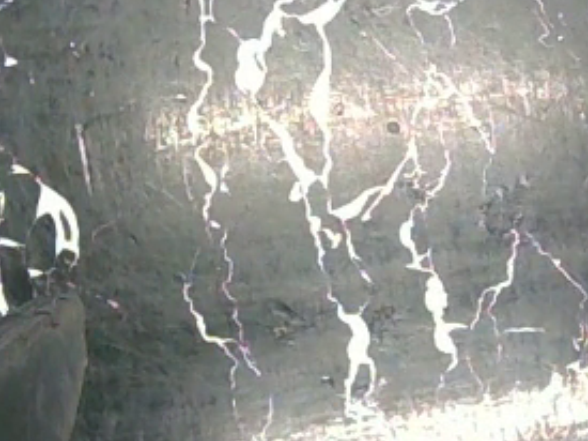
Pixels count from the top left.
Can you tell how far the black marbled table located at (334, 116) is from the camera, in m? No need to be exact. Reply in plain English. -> In this image, the depth of the black marbled table located at (334, 116) is roughly 0.35 m.
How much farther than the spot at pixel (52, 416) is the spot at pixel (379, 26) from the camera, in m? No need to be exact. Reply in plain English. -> Relative to the spot at pixel (52, 416), the spot at pixel (379, 26) is further back by 0.22 m.
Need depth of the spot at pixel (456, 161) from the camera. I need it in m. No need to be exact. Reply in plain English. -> Looking through the camera, the spot at pixel (456, 161) is about 0.36 m away.
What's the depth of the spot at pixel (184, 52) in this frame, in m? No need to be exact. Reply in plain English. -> In this image, the depth of the spot at pixel (184, 52) is roughly 0.34 m.
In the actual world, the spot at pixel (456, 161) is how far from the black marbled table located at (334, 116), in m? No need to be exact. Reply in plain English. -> Straight-line distance, the spot at pixel (456, 161) to the black marbled table located at (334, 116): 0.05 m.
